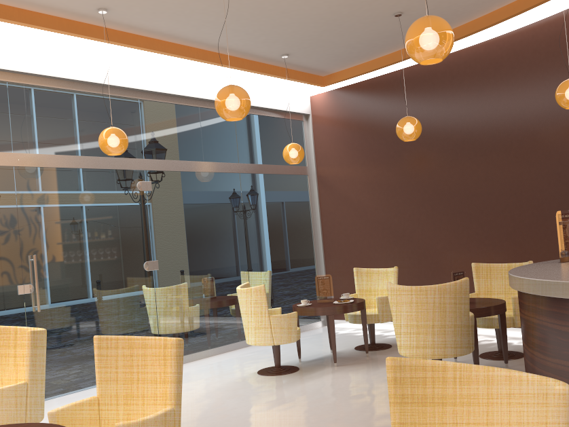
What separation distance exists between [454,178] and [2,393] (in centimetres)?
622

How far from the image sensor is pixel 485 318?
6380 mm

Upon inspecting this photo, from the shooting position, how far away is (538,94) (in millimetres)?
7248

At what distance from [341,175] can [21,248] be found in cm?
504

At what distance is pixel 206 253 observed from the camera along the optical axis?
817cm

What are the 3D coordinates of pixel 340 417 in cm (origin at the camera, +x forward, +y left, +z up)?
(487, -46, -166)

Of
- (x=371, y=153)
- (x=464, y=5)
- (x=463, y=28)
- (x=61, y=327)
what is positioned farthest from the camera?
(x=371, y=153)

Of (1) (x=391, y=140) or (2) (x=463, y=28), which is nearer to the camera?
(2) (x=463, y=28)

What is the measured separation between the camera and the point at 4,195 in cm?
624

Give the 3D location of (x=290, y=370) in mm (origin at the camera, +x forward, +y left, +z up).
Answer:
(6698, -64, -1762)

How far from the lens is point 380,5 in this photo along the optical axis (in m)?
6.80

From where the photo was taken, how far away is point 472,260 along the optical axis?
8.08m

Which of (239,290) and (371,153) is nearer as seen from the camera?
(239,290)

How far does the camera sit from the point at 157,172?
770 centimetres

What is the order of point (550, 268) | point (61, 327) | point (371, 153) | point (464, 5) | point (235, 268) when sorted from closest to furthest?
1. point (550, 268)
2. point (61, 327)
3. point (464, 5)
4. point (235, 268)
5. point (371, 153)

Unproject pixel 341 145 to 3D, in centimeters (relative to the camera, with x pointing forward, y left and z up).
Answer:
(961, -90, 108)

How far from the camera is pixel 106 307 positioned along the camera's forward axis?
697cm

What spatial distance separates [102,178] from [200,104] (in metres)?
1.92

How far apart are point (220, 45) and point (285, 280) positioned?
364cm

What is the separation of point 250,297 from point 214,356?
1.89 m

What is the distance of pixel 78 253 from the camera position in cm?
679

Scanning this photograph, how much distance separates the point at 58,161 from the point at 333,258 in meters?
4.69
